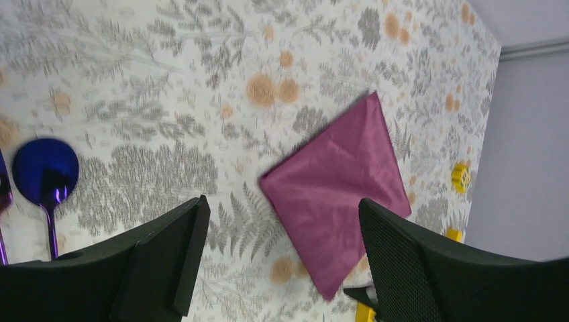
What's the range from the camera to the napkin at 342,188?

approx. 0.442 metres

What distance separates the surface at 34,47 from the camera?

approx. 0.216 metres

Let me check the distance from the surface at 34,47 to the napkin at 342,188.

approx. 0.378 metres

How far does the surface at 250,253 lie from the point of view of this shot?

approx. 0.358 metres

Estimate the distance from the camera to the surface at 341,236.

approx. 0.459 metres

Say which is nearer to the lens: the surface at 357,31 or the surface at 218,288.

the surface at 218,288

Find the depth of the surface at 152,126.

approx. 0.273 metres

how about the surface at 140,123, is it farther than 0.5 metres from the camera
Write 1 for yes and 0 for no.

0

